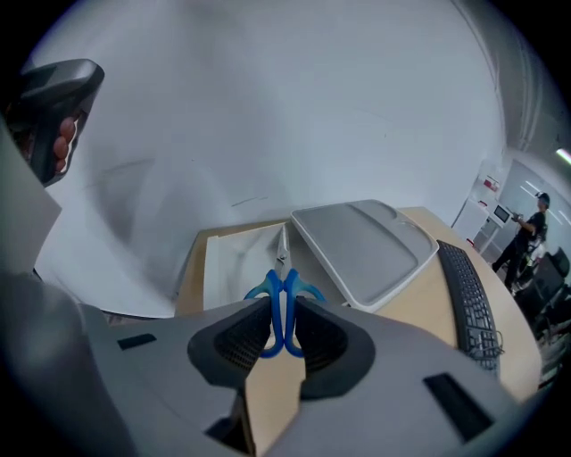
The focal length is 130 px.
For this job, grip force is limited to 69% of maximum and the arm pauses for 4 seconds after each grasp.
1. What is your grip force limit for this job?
My grip force is limited to 69% of maximum.
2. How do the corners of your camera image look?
The corners are dark, with the view fading to black around the edges.
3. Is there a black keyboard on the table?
Yes, a black keyboard is on the right side of the table.
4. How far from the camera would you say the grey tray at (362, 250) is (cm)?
17.9 centimetres.
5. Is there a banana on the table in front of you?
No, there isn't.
